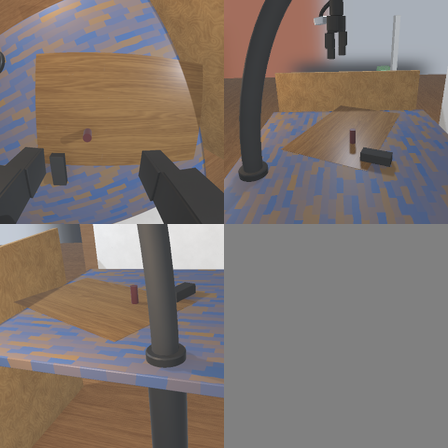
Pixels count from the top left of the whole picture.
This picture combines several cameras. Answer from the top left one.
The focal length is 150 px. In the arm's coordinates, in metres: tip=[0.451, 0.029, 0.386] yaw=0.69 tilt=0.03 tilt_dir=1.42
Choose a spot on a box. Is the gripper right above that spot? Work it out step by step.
Box: at (58, 169)
Where the gripper would land: (91, 109)
Error right in the image: about -0.096 m
Error up in the image: about -0.179 m
Image right, in the arm's axes = (cos(yaw), sin(yaw)) = (cos(0.69), sin(0.69)) = (0.771, 0.637)
Image up, in the arm's axes = (-sin(yaw), cos(yaw)) = (-0.637, 0.771)
Move = error right * image right + error up * image up = -0.096 * (0.771, 0.637) + (-0.179) * (-0.637, 0.771) = (0.040, -0.199) m
Target = tip + move = (0.451, 0.029) + (0.040, -0.199) = (0.491, -0.170) m
Distance to move = sqrt(0.040^2 + (-0.199)^2) = 0.203 m
Lined up (within 0.02 m)? 0.203 >= 0.02, so no
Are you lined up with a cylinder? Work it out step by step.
Cylinder: at (87, 135)
Where the gripper would land: (91, 109)
Error right in the image: about -0.010 m
Error up in the image: about -0.061 m
Image right, in the arm's axes = (cos(yaw), sin(yaw)) = (cos(0.69), sin(0.69)) = (0.771, 0.637)
Image up, in the arm's axes = (-sin(yaw), cos(yaw)) = (-0.637, 0.771)
Move = error right * image right + error up * image up = -0.010 * (0.771, 0.637) + (-0.061) * (-0.637, 0.771) = (0.031, -0.053) m
Target = tip + move = (0.451, 0.029) + (0.031, -0.053) = (0.482, -0.024) m
Distance to move = sqrt(0.031^2 + (-0.053)^2) = 0.061 m
Lined up (within 0.02 m)? 0.061 >= 0.02, so no
